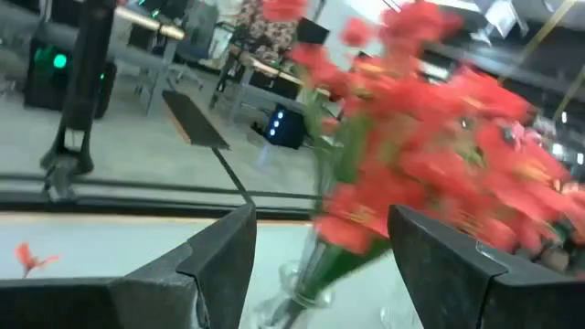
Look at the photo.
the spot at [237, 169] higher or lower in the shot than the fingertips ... higher
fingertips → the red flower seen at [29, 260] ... 35.6 cm
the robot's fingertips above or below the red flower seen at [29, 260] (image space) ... above
